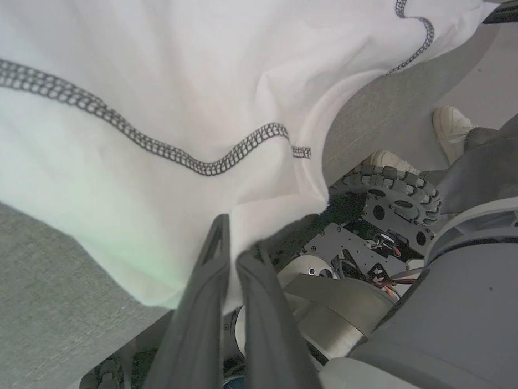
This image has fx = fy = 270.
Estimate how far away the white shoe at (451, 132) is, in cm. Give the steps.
Real size ≈ 10.4 cm
Edge pixels: (437, 140), (470, 122)
Apparent size = √((470 - 437)² + (140 - 122)²) = 38 px
Depth = focal length · real size / apparent size = 270 · 10.4 / 38 = 73.9 cm
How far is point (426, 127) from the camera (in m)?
0.791
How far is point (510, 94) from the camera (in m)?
0.997
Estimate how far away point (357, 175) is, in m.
0.460
